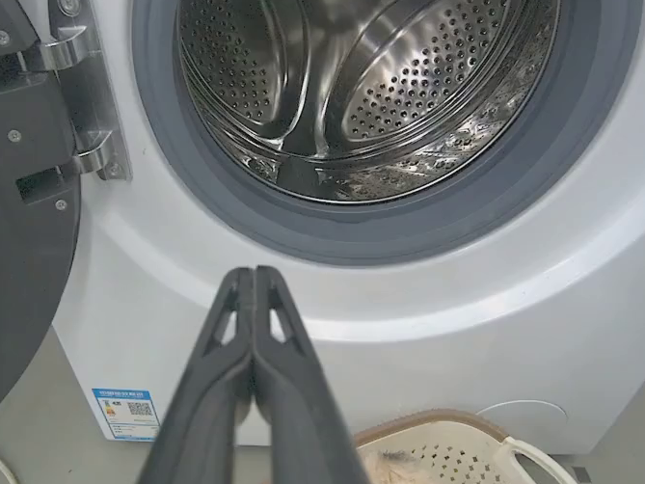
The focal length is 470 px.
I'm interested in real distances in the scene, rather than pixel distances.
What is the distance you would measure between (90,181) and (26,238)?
79 mm

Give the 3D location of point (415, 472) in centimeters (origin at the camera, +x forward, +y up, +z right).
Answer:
(41.7, -20.2, 7.8)

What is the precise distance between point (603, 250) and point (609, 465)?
0.372m

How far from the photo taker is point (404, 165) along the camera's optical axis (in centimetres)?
69.5

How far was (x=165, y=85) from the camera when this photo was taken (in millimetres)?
329

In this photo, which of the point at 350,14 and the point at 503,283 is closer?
the point at 503,283

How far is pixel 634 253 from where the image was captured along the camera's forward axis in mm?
405

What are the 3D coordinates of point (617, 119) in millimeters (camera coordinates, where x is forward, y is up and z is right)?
(360, 88, 208)

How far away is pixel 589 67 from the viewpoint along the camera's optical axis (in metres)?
0.337

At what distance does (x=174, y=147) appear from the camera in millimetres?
357

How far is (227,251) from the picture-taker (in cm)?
42.1

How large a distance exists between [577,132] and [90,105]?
1.167 feet

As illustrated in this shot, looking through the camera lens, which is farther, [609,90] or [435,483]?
[435,483]

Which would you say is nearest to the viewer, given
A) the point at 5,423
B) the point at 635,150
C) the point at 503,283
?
the point at 635,150

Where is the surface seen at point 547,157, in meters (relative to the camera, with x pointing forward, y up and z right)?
(0.376, 0.063, 0.166)

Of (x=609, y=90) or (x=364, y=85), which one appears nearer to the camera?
(x=609, y=90)

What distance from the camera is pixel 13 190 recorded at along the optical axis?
0.921ft

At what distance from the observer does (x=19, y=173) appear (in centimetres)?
28.1

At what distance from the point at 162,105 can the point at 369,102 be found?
43.1cm

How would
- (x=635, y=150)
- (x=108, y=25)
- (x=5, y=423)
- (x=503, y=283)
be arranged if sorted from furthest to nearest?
(x=5, y=423) > (x=503, y=283) > (x=635, y=150) > (x=108, y=25)

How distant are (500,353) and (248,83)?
48.8cm

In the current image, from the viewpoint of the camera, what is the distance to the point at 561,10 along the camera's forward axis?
34.8 centimetres

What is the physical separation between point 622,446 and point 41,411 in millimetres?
797
